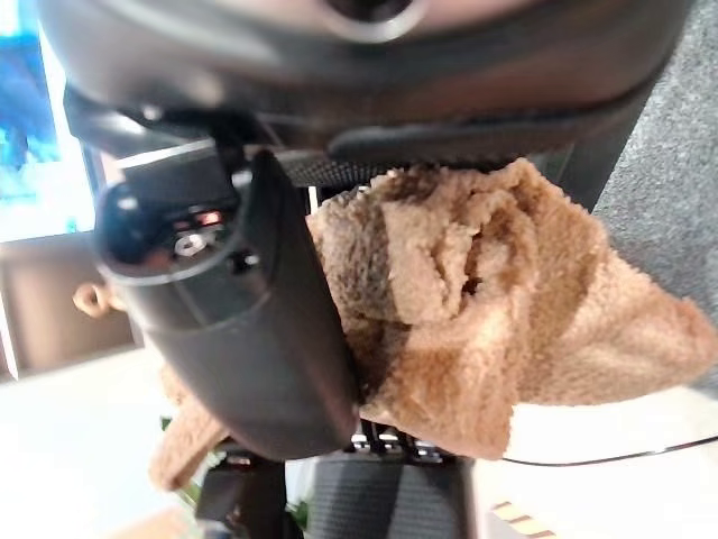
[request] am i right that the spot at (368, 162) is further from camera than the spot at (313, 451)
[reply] no
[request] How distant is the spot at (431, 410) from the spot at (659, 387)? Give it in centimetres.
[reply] 8.2 cm
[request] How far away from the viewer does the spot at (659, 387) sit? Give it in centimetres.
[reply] 10.2 cm
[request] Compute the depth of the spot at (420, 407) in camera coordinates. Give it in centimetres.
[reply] 7.4 cm
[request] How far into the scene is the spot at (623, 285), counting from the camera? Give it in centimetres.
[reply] 9.0 cm
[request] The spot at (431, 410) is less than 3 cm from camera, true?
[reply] no
